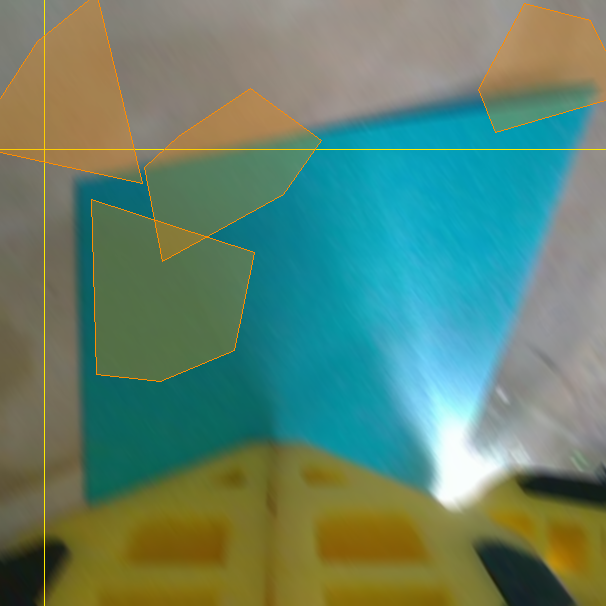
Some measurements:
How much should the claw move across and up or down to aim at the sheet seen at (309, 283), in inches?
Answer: 0.2 inches right, 1.2 inches up
